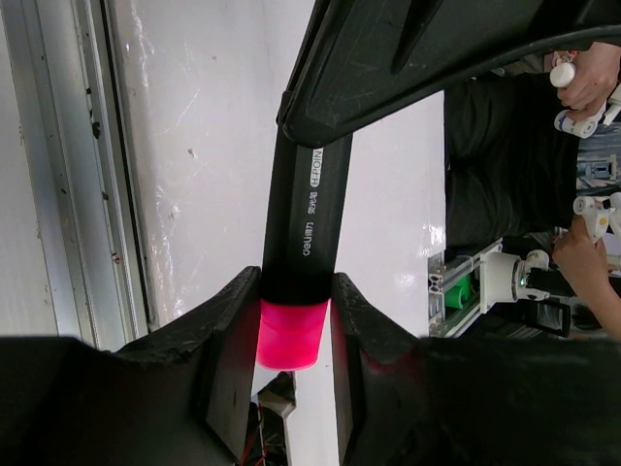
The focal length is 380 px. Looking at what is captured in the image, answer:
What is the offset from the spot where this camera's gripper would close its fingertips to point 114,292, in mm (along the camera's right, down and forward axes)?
(-138, 25, 129)

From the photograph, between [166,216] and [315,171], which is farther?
[166,216]

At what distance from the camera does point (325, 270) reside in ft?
0.46

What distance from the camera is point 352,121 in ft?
0.38

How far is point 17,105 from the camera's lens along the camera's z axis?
22.8cm

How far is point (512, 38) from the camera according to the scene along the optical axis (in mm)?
109

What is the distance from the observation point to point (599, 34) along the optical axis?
0.345 feet

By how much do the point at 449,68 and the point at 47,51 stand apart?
9.97 inches

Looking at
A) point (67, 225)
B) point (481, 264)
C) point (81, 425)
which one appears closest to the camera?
point (81, 425)

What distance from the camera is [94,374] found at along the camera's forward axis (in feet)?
0.11

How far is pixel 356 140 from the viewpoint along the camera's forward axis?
50.2cm

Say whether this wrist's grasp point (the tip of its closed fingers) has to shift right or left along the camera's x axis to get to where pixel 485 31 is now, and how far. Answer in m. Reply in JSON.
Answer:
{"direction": "right", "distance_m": 0.056}

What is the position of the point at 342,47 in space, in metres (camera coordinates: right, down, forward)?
(0.008, -0.051, 0.102)

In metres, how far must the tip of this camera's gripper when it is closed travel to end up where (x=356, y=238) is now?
0.37

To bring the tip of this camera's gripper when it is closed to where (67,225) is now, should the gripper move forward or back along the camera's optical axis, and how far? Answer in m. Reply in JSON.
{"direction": "forward", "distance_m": 0.102}

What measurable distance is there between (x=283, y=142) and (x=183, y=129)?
214mm

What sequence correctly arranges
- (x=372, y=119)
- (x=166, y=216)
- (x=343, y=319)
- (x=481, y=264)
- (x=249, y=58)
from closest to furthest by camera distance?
(x=343, y=319) → (x=372, y=119) → (x=166, y=216) → (x=249, y=58) → (x=481, y=264)

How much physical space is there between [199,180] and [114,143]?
0.07 metres

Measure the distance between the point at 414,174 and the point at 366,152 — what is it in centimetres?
15.4

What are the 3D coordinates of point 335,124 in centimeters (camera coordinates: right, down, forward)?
(0.7, -3.3, 11.4)

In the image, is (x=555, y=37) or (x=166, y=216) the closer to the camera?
(x=555, y=37)

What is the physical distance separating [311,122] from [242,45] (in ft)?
0.93

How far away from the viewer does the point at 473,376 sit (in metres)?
0.03

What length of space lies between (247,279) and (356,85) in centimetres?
7.0

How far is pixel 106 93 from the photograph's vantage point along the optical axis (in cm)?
26.7

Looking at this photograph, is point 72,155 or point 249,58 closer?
point 72,155

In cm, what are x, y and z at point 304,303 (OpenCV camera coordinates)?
(-0.2, 2.4, 13.6)
